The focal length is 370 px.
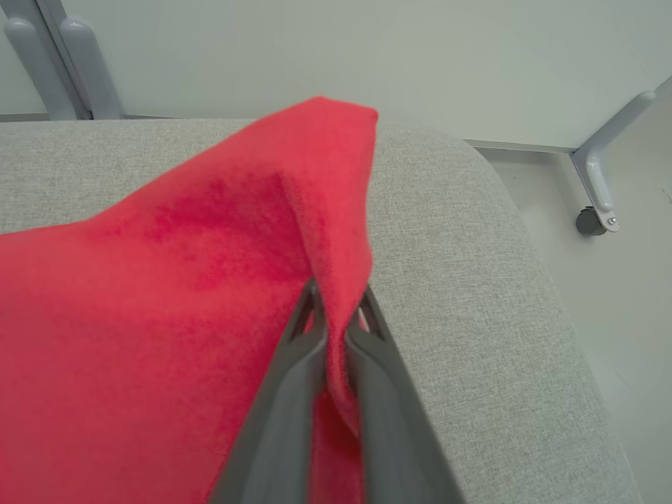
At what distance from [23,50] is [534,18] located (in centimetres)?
77.8

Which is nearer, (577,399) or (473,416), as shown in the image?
(473,416)

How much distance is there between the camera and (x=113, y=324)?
0.511 ft

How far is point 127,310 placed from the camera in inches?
6.09

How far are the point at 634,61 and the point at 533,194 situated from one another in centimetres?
26.2

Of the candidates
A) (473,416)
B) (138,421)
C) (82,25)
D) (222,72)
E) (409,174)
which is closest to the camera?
(138,421)

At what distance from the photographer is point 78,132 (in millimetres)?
258

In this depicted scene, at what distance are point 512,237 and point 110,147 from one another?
32.1 cm

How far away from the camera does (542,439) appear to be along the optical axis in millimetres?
235

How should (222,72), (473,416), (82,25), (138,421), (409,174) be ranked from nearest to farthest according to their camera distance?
(138,421) < (473,416) < (409,174) < (82,25) < (222,72)

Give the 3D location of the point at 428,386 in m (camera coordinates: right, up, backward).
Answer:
(0.056, -0.083, -0.228)

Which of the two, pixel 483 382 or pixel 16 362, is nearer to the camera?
pixel 16 362

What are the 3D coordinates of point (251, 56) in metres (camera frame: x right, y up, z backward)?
(-0.132, 0.305, -0.571)

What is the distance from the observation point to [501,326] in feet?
0.876

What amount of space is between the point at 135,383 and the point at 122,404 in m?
0.010

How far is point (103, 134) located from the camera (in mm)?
261

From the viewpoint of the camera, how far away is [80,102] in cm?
57.0

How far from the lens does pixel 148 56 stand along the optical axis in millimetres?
533

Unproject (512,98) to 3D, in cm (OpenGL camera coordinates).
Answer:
(35.3, 30.8, -75.1)

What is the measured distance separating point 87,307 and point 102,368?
0.091 ft

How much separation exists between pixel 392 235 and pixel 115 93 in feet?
1.794

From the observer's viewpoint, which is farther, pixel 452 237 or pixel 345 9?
pixel 345 9

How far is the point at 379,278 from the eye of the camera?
25.1 centimetres
